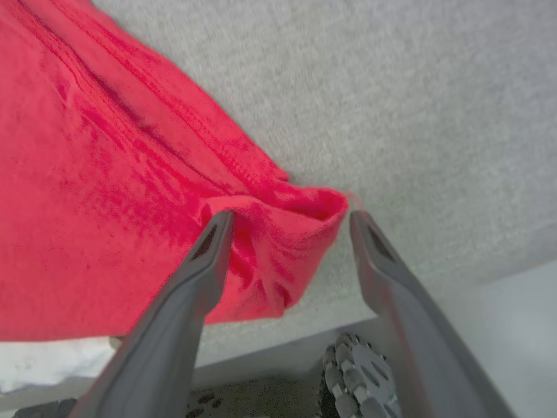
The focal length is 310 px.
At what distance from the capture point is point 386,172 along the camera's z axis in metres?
0.132

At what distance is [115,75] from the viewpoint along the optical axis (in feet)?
0.460

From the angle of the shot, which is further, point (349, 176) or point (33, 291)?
point (33, 291)

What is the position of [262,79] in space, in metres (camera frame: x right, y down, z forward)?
(-0.007, -0.057, 0.131)

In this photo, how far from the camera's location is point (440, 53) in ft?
0.395

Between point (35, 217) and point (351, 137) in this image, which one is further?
point (35, 217)

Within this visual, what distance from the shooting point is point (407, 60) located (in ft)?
0.402

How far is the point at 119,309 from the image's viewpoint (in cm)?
16.3

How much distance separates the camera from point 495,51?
4.64 inches

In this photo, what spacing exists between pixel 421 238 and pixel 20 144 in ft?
0.677

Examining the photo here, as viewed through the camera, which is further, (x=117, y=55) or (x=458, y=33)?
(x=117, y=55)

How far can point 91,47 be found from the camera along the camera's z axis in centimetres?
13.9

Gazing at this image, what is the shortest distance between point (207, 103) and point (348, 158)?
0.067m

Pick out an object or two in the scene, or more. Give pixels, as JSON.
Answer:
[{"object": "red hem", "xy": [276, 255]}]

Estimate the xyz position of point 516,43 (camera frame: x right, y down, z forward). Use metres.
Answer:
(0.098, -0.069, 0.116)

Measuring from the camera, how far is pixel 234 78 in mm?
132

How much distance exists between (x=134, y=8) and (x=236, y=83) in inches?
2.34

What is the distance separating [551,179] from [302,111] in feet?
0.371
